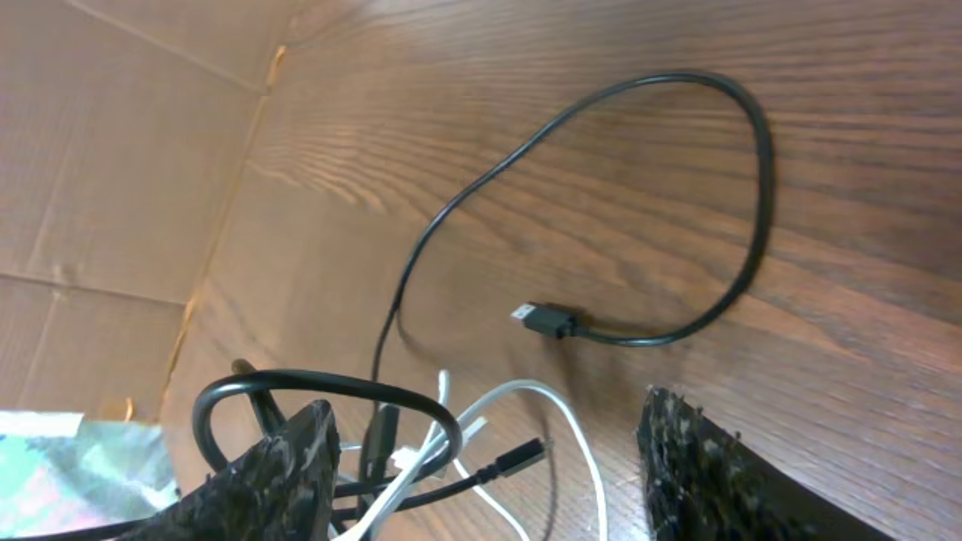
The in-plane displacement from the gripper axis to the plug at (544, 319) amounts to 0.035 metres to the right and 0.062 metres down.
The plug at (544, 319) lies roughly 0.170 metres from the fingertips.
